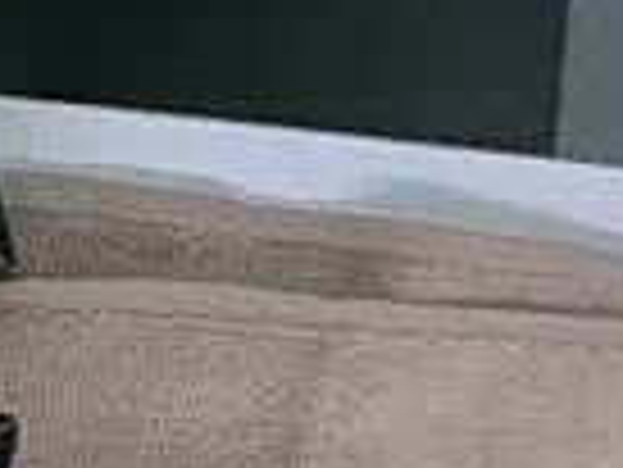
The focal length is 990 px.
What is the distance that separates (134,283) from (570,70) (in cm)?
112.7

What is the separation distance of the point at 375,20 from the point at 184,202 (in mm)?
560

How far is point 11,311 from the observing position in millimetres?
222

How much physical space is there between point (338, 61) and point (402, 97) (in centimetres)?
6.0

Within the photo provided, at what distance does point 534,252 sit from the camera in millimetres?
281

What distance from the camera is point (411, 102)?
78.8 centimetres

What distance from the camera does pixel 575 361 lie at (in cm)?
28.8

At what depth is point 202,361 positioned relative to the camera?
9.44 inches

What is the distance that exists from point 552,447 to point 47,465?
5.79 inches

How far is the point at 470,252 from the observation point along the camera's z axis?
27.2cm

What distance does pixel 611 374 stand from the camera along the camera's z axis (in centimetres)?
29.5

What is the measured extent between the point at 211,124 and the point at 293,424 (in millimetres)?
77

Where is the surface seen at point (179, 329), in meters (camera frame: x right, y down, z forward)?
(-0.031, 0.023, 0.238)

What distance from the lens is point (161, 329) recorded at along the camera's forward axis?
0.772 feet

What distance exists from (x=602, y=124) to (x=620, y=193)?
1.051m

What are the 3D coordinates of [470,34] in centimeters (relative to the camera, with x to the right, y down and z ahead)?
(12.8, -15.8, 80.8)

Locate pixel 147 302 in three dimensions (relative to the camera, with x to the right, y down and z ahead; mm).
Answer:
(-38, 17, 235)

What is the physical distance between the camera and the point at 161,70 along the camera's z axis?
704 mm
